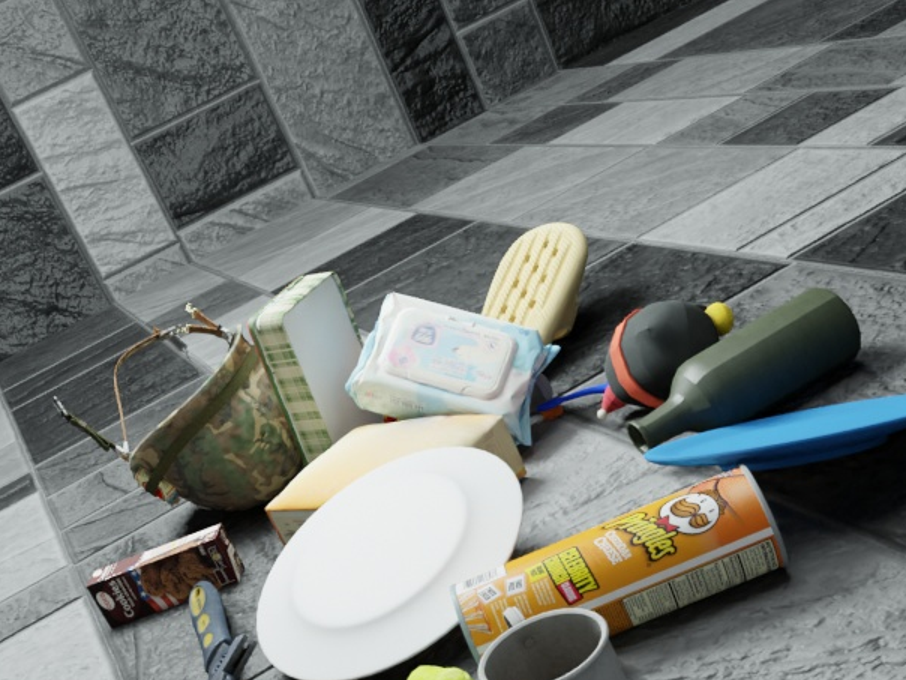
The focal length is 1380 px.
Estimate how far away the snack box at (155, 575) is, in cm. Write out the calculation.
Opposite edges: (95, 603), (235, 551)
Physical size across the view ≈ 14.5 cm
Size in the image = √((235 - 95)² + (603 - 551)²) = 149 px
Distance = focal length · physical size / size in the image = 1380 · 14.5 / 149 = 134.3 cm
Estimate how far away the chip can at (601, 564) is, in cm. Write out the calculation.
Opposite edges: (467, 636), (772, 512)
Physical size across the view ≈ 22.4 cm
Size in the image = √((772 - 467)² + (636 - 512)²) = 329 px
Distance = focal length · physical size / size in the image = 1380 · 22.4 / 329 = 94.0 cm
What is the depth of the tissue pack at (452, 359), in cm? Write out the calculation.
Opposite edges: (346, 383), (532, 433)
Physical size across the view ≈ 18.3 cm
Size in the image = √((532 - 346)² + (433 - 383)²) = 193 px
Distance = focal length · physical size / size in the image = 1380 · 18.3 / 193 = 130.8 cm
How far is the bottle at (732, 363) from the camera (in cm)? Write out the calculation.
Opposite edges: (629, 436), (853, 311)
Physical size across the view ≈ 21.3 cm
Size in the image = √((853 - 629)² + (436 - 311)²) = 257 px
Distance = focal length · physical size / size in the image = 1380 · 21.3 / 257 = 114.4 cm
